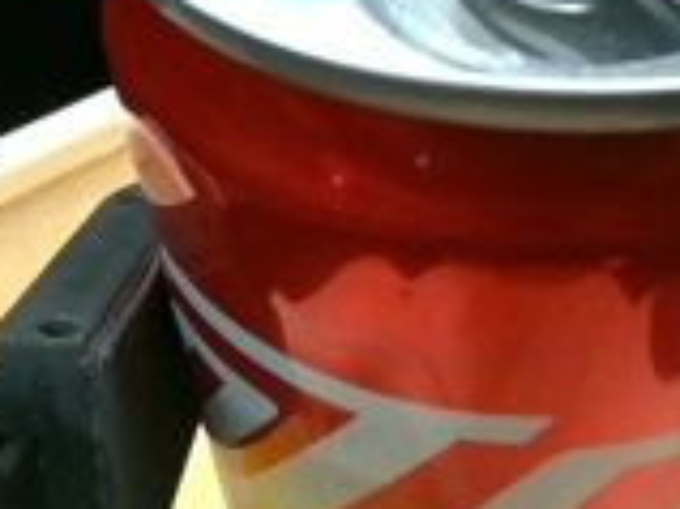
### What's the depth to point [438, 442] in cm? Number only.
6.8

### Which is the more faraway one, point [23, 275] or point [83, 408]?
point [23, 275]

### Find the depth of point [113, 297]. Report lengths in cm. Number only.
8.2

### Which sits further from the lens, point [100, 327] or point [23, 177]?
point [23, 177]

